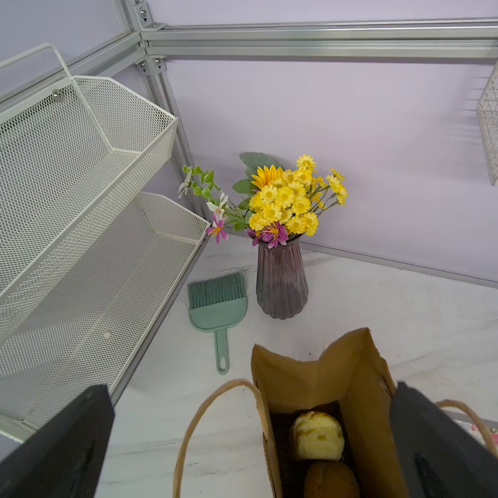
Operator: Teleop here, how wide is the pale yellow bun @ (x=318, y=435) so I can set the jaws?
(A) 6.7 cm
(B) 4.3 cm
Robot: (A)
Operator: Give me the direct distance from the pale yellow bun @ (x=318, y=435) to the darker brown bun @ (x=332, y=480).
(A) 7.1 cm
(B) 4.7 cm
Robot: (B)
